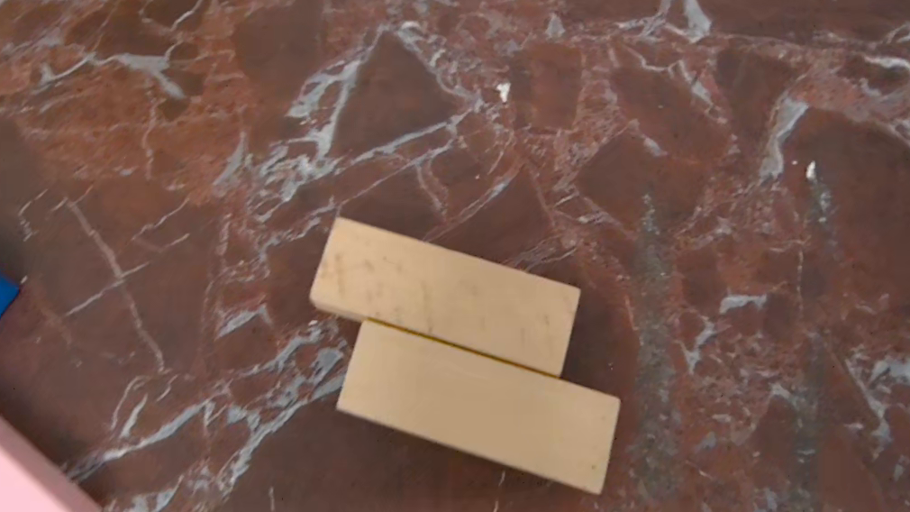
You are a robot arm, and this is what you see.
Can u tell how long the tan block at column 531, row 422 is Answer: Approximately 7.5 centimetres.
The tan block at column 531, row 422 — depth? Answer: Somewhere near 16.9 centimetres.
